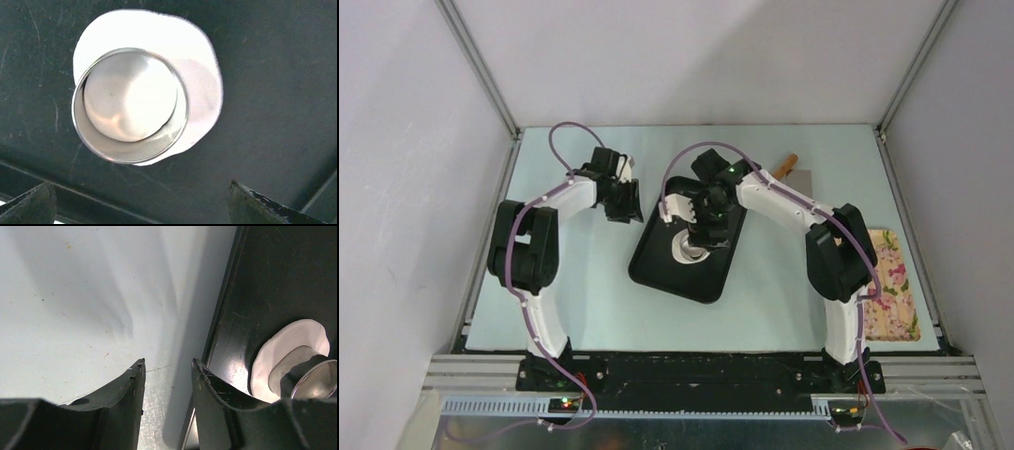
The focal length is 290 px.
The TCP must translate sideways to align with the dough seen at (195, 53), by 4cm to the right.
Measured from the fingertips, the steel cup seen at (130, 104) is 7cm away.
